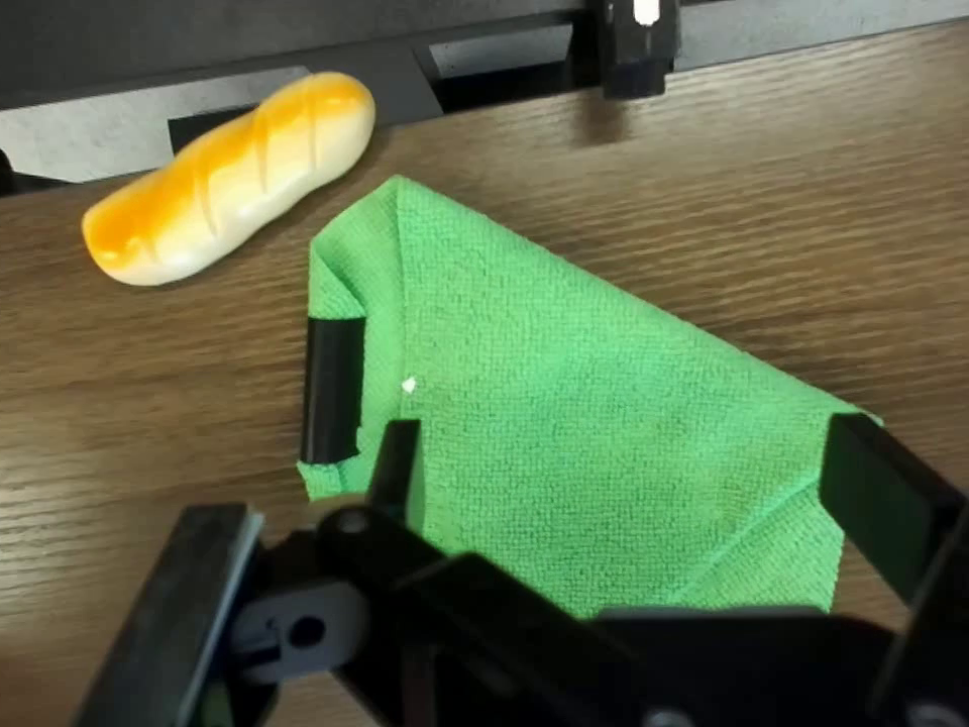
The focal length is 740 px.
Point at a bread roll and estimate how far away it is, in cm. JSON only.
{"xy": [229, 182], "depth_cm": 23.5}
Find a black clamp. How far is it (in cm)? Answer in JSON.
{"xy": [638, 59], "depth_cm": 21.2}
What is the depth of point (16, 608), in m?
0.274
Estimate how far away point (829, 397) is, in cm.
23.5
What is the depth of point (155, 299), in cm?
25.4
